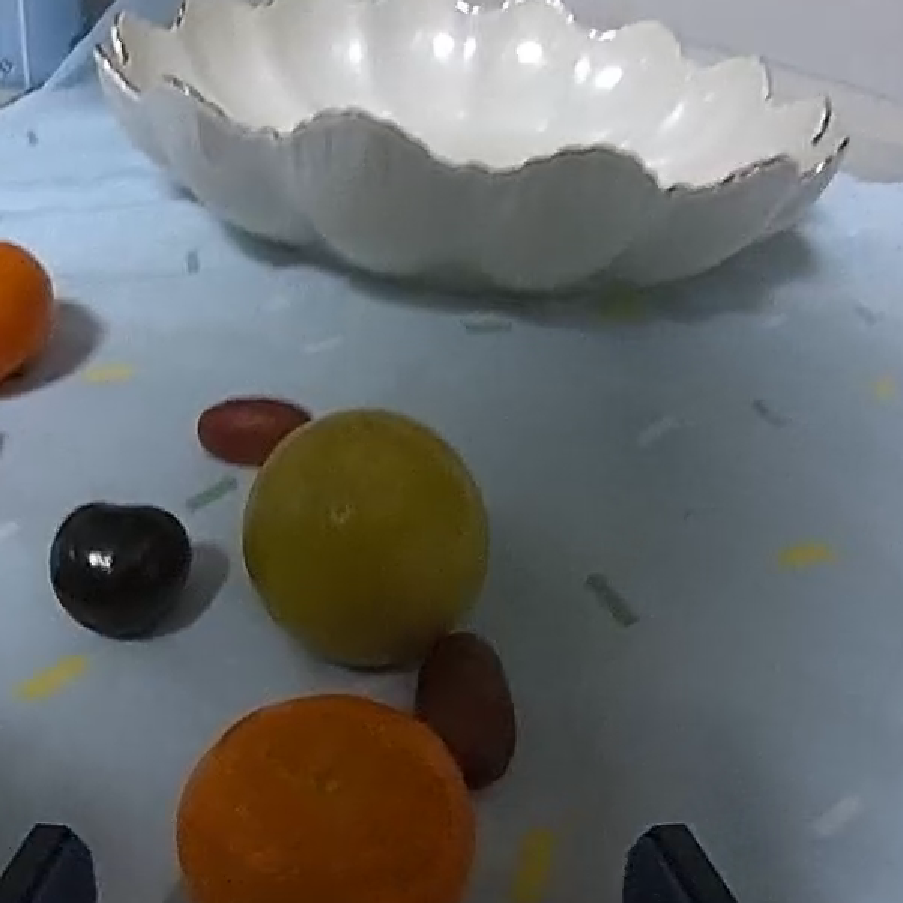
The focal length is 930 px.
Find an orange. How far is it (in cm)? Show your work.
Position in the image: (325, 821)
Edges: (182, 876), (471, 804)
Size in pixels = sqrt((471 - 182)^2 + (876 - 804)^2) = 298 px
True size: about 4.2 cm
Distance from the camera = focal length * true size / size in pixels = 930 * 4.2 / 298 = 13.1 cm
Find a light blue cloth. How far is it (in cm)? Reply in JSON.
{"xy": [891, 630], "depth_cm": 19.2}
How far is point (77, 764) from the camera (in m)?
0.16
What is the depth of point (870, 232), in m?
0.36
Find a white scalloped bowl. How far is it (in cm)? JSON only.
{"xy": [424, 176], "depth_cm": 22.3}
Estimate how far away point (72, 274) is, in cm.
28.8
